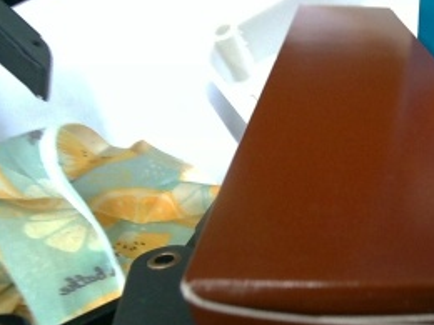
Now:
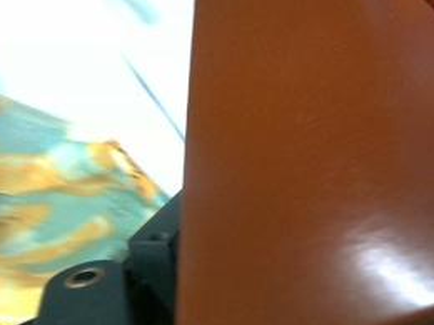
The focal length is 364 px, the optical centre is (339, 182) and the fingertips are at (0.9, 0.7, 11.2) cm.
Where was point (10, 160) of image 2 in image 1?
[138, 194]
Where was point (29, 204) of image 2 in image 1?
[153, 232]
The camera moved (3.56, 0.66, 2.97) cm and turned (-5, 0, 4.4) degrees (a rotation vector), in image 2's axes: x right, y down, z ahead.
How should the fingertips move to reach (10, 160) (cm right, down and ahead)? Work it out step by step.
In image 1: (138, 194)
Lens distortion: small
Corrected for the turn = (138, 194) rotated by (5, 0, -4.4) degrees = (138, 178)
Parallax in x = 138 - 10 = 128 px
Pixels from centre = 138 - 339 = -201 px
Depth = (focal length * move right - pixels from centre * move ahead) / parallax = (364 * 3.56 - (-201) * 2.97) / 128 = (1295.84 - (-596.97)) / 128 = 1892.81 / 128 = 14.8 cm
Right of the camera = (x - centre x) * depth / focal length = (10 - 339) * 14.8 / 364 = -13.4 cm
Down from the camera = (y - centre y) * depth / focal length = (160 - 182) * 14.8 / 364 = -0.9 cm
From the fingertips = (right, down, depth) - fingertips = (-13.4, -0.9, 14.8) - (0.9, 0.7, 11.2) = (-14.3, -1.6, 3.6) cm
Between the fingers? no
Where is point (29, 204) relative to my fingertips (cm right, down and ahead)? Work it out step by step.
In image 1: (153, 232)
Lens distortion: small
Corrected for the turn = (153, 232) rotated by (5, 0, -4.4) degrees = (158, 214)
Parallax in x = 158 - 29 = 129 px
Pixels from centre = 158 - 339 = -181 px
Depth = (focal length * move right - pixels from centre * move ahead) / parallax = (364 * 3.56 - (-181) * 2.97) / 129 = (1295.84 - (-537.57)) / 129 = 1833.41 / 129 = 14.2 cm
Right of the camera = (x - centre x) * depth / focal length = (29 - 339) * 14.2 / 364 = -12.1 cm
Down from the camera = (y - centre y) * depth / focal length = (204 - 182) * 14.2 / 364 = 0.9 cm
From the fingertips = (right, down, depth) - fingertips = (-12.1, 0.9, 14.2) - (0.9, 0.7, 11.2) = (-13.0, 0.2, 3.0) cm
Between the fingers? no
